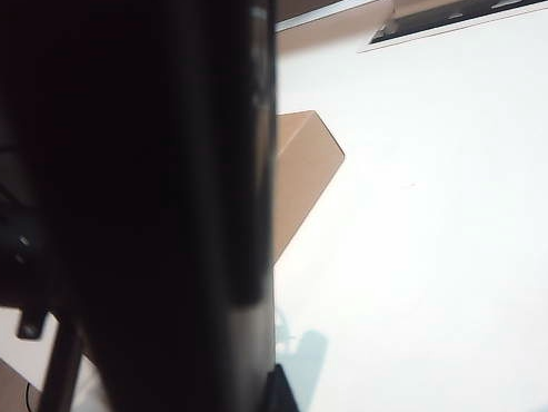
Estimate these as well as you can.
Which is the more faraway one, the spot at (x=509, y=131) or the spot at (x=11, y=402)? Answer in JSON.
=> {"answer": "spot at (x=11, y=402)"}
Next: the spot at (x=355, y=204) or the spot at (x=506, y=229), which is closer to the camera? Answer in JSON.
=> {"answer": "spot at (x=506, y=229)"}
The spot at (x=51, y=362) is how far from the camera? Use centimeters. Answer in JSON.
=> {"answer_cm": 28.0}
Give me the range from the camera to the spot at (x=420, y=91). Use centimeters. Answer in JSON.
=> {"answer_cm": 54.0}
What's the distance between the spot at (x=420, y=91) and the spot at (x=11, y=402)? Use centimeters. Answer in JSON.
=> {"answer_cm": 184.9}
